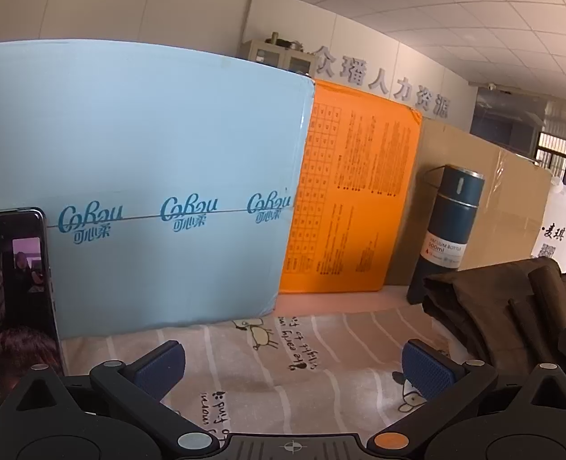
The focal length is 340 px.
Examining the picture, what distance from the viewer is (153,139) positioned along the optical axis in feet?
0.800

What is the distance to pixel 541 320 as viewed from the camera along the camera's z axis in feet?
0.805

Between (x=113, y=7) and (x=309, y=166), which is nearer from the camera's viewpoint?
(x=309, y=166)

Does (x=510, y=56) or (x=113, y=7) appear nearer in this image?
(x=113, y=7)

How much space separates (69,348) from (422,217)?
0.500 metres

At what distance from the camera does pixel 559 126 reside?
417.3 centimetres

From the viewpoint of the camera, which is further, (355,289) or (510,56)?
(510,56)

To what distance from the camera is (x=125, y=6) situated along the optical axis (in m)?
2.870

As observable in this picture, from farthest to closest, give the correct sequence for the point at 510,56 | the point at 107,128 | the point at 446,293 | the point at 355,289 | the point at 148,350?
the point at 510,56 → the point at 355,289 → the point at 446,293 → the point at 148,350 → the point at 107,128

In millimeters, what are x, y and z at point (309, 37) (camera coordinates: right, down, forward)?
(318, -2541, 3867)

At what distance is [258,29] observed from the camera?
358.3 cm

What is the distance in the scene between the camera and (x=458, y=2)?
8.062 feet

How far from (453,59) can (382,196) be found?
211.50 inches

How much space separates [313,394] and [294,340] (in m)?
0.115

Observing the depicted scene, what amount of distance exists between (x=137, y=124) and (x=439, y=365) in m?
0.247

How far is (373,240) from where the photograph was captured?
1.562 feet

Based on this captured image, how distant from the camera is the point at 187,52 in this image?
0.235 m

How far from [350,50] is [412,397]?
4.816 m

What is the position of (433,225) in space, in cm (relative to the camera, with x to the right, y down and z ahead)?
(21.7, -0.9, 45.1)

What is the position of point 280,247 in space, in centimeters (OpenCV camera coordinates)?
(-0.3, 1.9, 36.7)

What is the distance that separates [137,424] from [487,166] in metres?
0.612

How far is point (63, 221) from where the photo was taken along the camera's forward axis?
0.214m

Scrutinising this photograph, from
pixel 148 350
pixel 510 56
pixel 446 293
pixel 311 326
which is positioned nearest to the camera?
pixel 148 350
